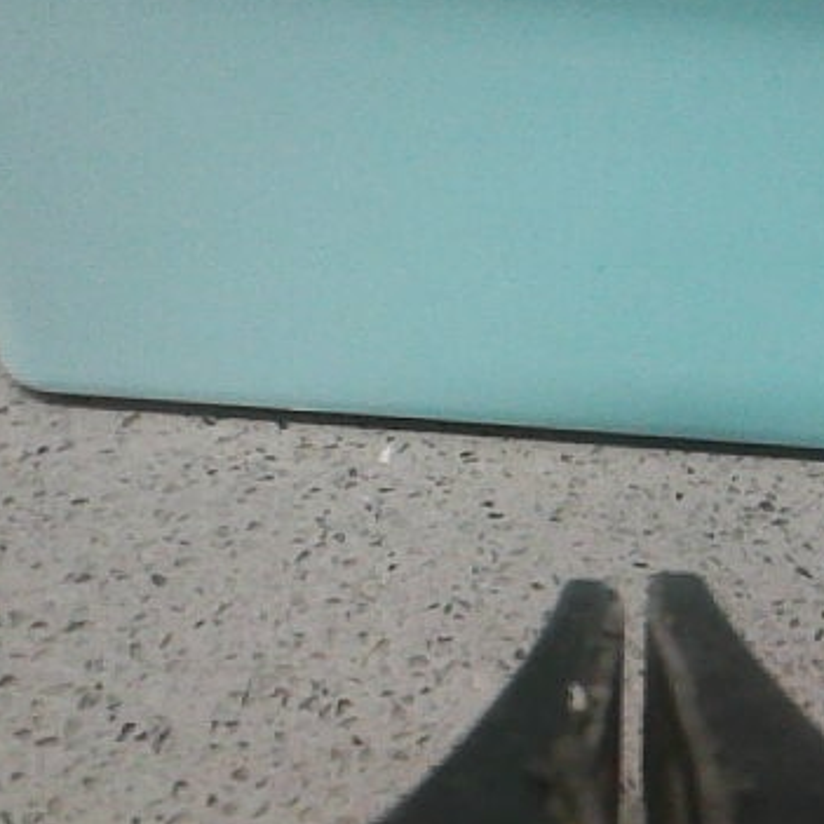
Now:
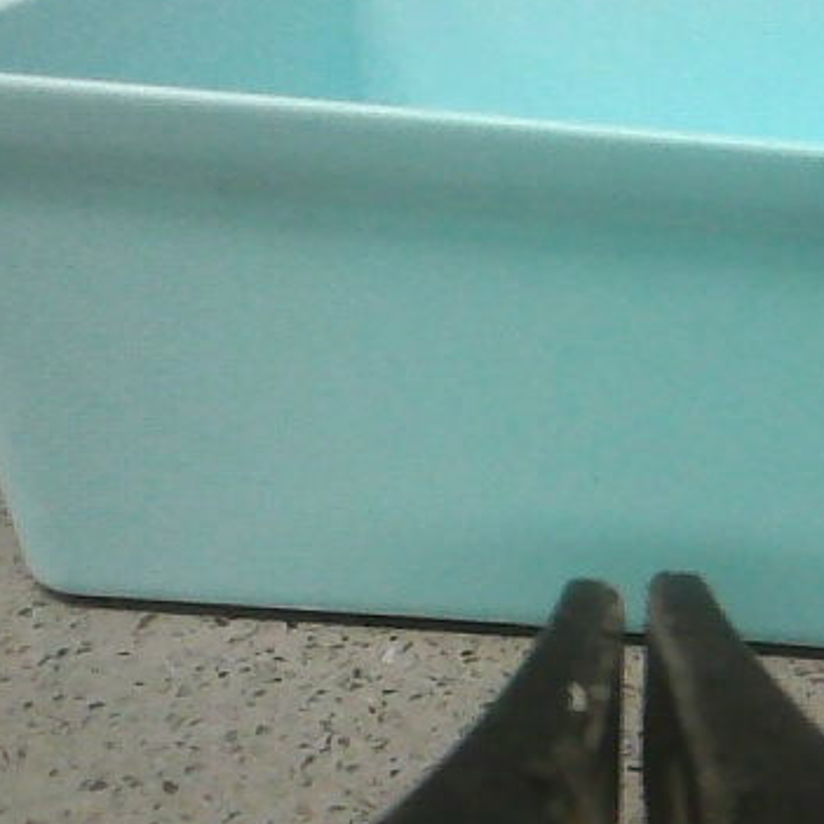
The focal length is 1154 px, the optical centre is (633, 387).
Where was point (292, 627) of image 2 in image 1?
[283, 428]
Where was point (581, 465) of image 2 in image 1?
[583, 252]
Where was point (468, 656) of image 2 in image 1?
[467, 456]
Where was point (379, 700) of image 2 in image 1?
[375, 500]
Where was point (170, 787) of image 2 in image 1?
[160, 582]
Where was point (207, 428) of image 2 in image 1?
[180, 209]
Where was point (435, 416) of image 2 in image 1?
[425, 196]
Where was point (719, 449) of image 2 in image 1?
[732, 233]
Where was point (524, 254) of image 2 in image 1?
[519, 5]
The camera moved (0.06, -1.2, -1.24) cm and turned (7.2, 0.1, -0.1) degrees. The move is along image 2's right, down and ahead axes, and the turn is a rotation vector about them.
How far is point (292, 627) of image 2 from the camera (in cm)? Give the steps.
In image 1: (283, 428)
Lens distortion: small
With the camera's turn undone = (283, 428) rotated by (-7.2, -0.1, 0.1) degrees = (276, 574)
Disparity in y = 574 - 627 = -53 px
Pixels from centre = 574 - 387 = 187 px
Depth = (focal length * move down - pixels from centre * move ahead) / disparity = (1154 * (-1.2) - 187 * (-1.24)) / (-53) = (-1384.8 - (-231.88)) / (-53) = -1152.92 / (-53) = 21.8 cm
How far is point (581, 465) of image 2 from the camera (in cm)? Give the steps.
In image 1: (583, 252)
Lens distortion: small
With the camera's turn undone = (583, 252) rotated by (-7.2, -0.1, 0.1) degrees = (581, 398)
Disparity in y = 398 - 465 = -67 px
Pixels from centre = 398 - 387 = 11 px
Depth = (focal length * move down - pixels from centre * move ahead) / disparity = (1154 * (-1.2) - 11 * (-1.24)) / (-67) = (-1384.8 - (-13.64)) / (-67) = -1371.16 / (-67) = 20.5 cm
